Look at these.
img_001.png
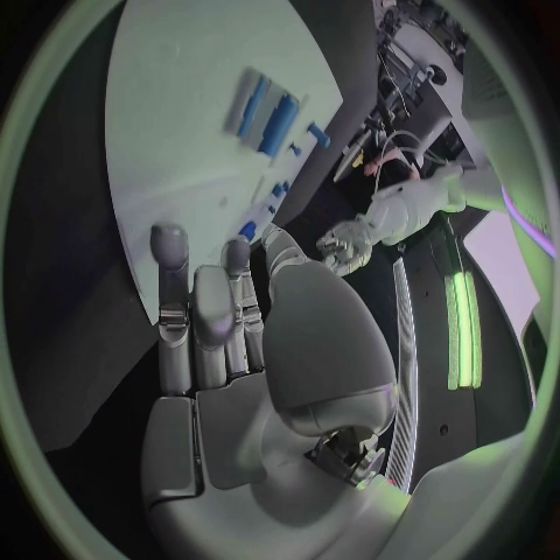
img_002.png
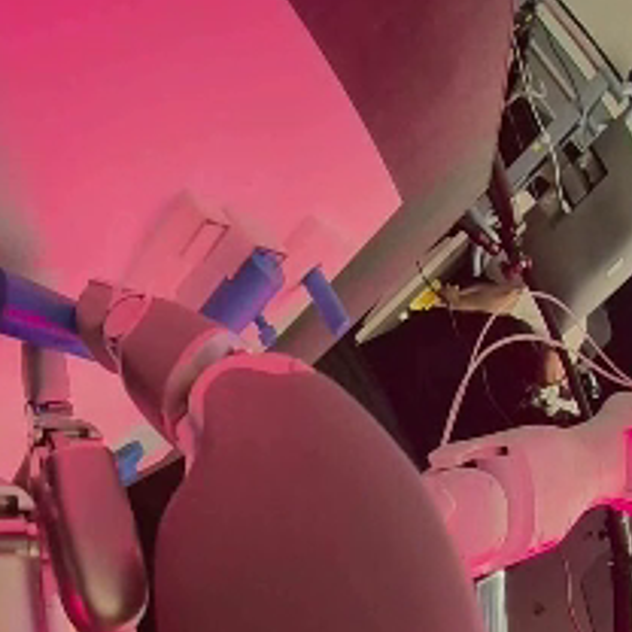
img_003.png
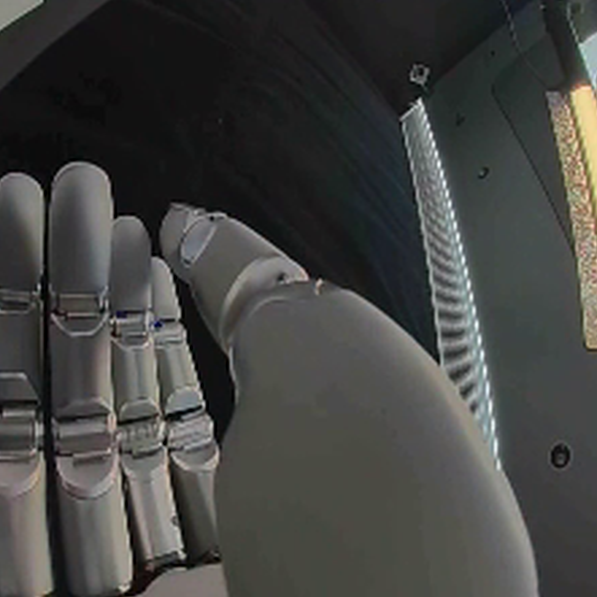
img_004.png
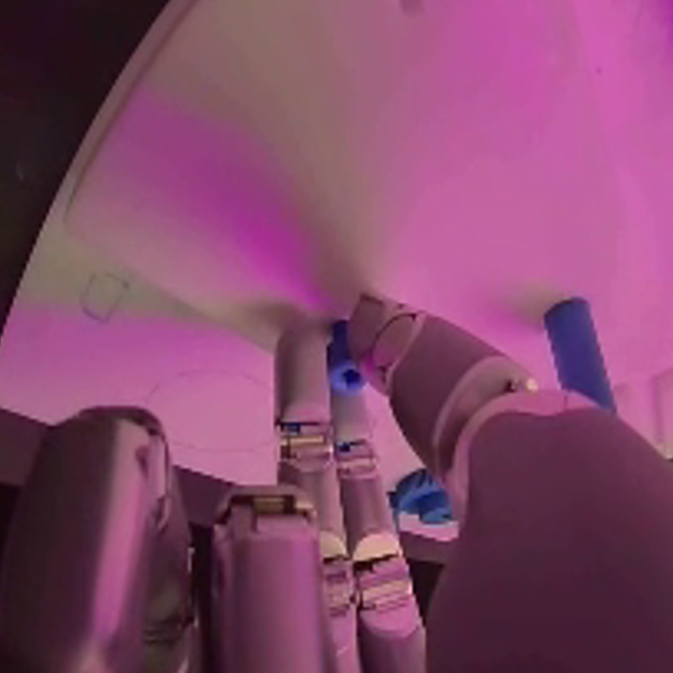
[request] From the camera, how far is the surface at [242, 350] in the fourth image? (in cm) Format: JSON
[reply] {"estimate_cm": 17.1}
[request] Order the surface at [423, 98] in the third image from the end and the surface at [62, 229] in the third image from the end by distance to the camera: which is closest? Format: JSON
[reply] {"estimate": "surface at [62, 229] in the third image from the end"}
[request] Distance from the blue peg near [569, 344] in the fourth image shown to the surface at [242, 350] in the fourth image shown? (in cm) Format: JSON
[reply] {"estimate_cm": 11.6}
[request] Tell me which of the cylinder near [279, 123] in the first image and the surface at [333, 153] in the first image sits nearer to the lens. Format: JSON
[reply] {"estimate": "cylinder near [279, 123] in the first image"}
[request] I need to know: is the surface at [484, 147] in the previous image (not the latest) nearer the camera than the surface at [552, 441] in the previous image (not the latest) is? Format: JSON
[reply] {"estimate": false}
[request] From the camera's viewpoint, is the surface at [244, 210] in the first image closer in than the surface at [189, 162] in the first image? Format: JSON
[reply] {"estimate": false}
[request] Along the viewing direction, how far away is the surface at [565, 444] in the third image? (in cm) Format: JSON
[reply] {"estimate_cm": 137.3}
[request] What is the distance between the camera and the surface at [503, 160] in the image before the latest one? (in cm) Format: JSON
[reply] {"estimate_cm": 221.4}
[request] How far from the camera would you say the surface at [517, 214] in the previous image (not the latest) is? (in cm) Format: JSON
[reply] {"estimate_cm": 201.2}
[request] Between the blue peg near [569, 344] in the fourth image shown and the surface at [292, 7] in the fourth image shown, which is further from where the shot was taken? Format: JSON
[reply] {"estimate": "blue peg near [569, 344] in the fourth image shown"}
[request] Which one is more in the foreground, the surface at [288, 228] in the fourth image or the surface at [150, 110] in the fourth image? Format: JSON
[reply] {"estimate": "surface at [150, 110] in the fourth image"}
